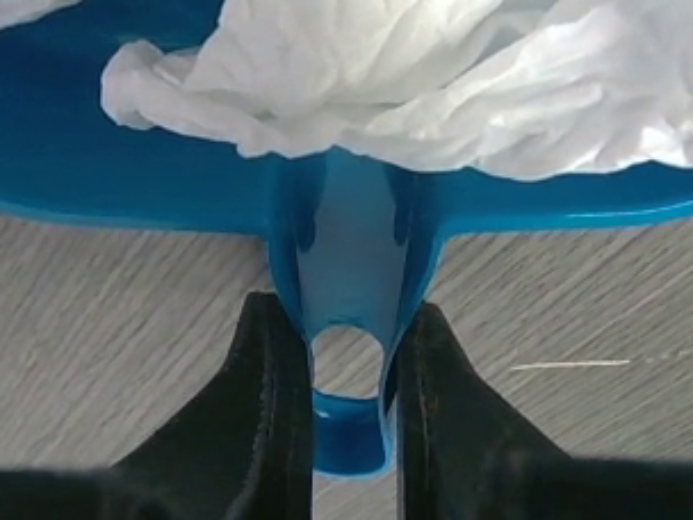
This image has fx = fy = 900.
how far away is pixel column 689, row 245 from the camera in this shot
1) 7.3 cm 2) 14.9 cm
2
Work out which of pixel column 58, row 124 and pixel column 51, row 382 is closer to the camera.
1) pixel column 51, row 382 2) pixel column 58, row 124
2
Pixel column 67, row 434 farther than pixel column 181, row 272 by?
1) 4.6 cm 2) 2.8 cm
1
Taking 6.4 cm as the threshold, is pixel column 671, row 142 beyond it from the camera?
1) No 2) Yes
2
